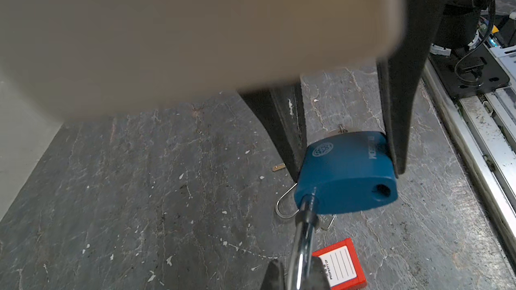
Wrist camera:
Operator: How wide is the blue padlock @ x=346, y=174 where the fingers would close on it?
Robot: approx. 0.035 metres
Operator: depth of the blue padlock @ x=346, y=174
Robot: approx. 0.098 metres
